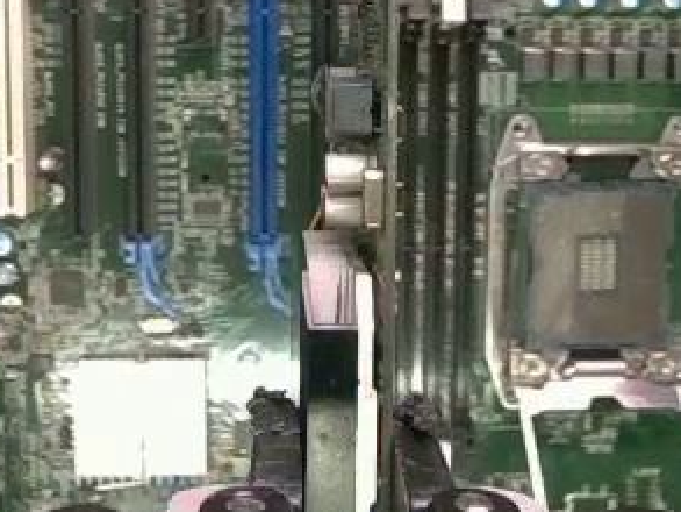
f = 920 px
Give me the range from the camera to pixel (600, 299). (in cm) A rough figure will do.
33 cm
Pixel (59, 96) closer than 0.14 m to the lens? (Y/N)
N
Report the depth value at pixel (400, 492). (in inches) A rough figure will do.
5 in
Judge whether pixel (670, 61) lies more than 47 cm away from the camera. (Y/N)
N
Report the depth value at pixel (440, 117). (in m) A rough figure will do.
0.31 m
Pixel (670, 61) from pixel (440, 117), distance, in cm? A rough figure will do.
8 cm
